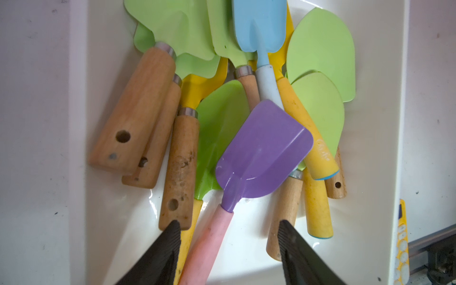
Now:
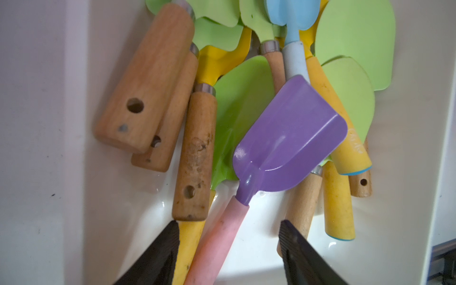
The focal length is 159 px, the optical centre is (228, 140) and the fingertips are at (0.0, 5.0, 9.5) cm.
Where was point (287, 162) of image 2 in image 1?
[265, 171]
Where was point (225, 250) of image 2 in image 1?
[213, 254]
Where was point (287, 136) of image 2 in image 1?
[263, 149]
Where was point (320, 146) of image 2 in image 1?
[292, 156]
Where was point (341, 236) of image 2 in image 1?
[320, 235]
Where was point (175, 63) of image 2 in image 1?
[158, 96]
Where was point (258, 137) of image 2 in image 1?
[238, 151]
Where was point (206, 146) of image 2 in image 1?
[188, 163]
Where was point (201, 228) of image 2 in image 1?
[190, 235]
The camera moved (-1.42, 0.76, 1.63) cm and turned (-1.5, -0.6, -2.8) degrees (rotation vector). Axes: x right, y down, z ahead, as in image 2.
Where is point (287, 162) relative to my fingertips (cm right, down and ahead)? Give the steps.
Same point in image 1: (265, 171)
Lens distortion: small
Without the rotation = (265, 171) rotated by (1.5, 0.6, 2.8) degrees = (265, 169)
Parallax in x = 265 - 287 = -22 px
Pixels from centre = 265 - 228 = 37 px
Depth = (focal length × move right - pixels from centre × move ahead) / parallax = (159 × (-1.42) - 37 × 1.63) / (-22) = (-225.78 - 60.31) / (-22) = -286.09 / (-22) = 13.0 cm
Right of the camera = (x - centre x) × depth / focal length = (287 - 228) × 13.0 / 159 = 4.8 cm
Down from the camera = (y - centre y) × depth / focal length = (162 - 140) × 13.0 / 159 = 1.8 cm
Offset = (right, down, depth) - fingertips = (4.8, 1.8, 13.0) - (0.0, 5.0, 9.5) = (4.8, -3.2, 3.5) cm
Would the fingertips close on that exact spot? no
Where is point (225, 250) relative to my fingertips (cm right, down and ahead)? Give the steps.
Same point in image 1: (213, 254)
Lens distortion: small
Without the rotation = (213, 254) rotated by (1.5, 0.6, 2.8) degrees = (210, 247)
Parallax in x = 210 - 225 = -15 px
Pixels from centre = 210 - 228 = -18 px
Depth = (focal length × move right - pixels from centre × move ahead) / parallax = (159 × (-1.42) - (-18) × 1.63) / (-15) = (-225.78 - (-29.34)) / (-15) = -196.44 / (-15) = 13.1 cm
Right of the camera ≈ -0.3 cm
Down from the camera ≈ 8.5 cm
Offset = (right, down, depth) - fingertips = (-0.3, 8.5, 13.1) - (0.0, 5.0, 9.5) = (-0.3, 3.5, 3.6) cm
Would the fingertips close on that exact spot? no
